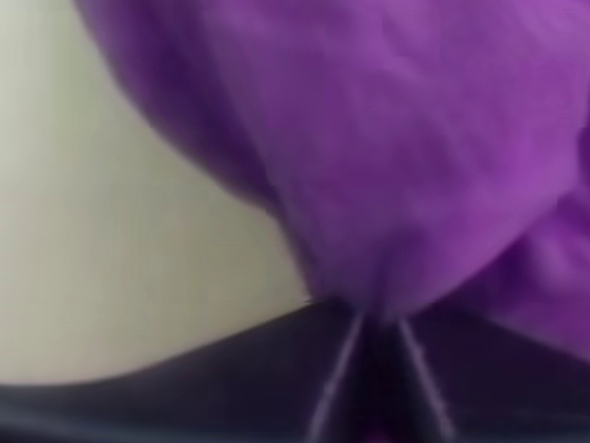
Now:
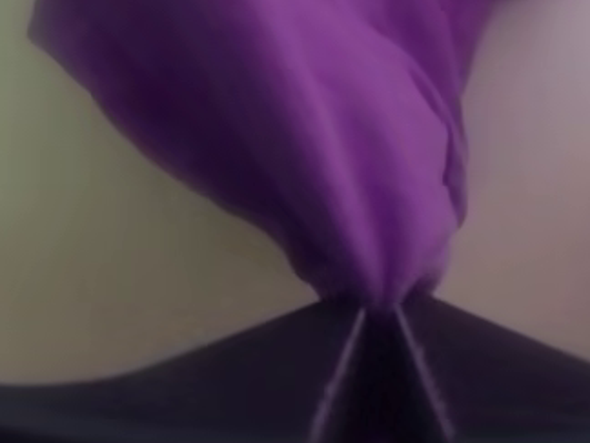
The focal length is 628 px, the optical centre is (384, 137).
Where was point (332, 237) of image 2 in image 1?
on the gripper
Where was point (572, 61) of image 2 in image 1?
out of view
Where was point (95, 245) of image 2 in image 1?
out of view
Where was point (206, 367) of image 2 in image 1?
on the gripper
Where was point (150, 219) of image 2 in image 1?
out of view
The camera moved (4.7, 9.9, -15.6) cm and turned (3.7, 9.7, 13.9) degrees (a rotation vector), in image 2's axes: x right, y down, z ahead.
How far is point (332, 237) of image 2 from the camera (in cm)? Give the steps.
In image 1: it moves with the camera, so can't triangulate
Depth ≈ 10.8 cm
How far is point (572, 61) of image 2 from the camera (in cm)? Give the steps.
In image 1: out of view, so can't triangulate
Depth ≈ 33.4 cm
